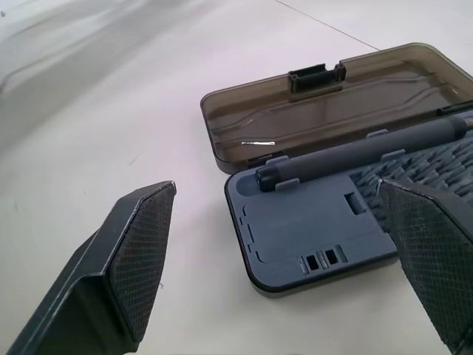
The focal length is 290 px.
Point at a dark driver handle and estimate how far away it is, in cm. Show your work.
Location: (355, 152)
Edges: (362, 139), (368, 164)
Span in pixels = sqrt((368 - 362)^2 + (164 - 139)^2) = 26 px
Actual span: about 1.7 cm
Depth = focal length * actual span / span in pixels = 290 * 1.7 / 26 = 19.0 cm
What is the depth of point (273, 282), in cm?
15.2
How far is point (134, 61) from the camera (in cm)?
33.3
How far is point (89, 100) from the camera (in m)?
0.293
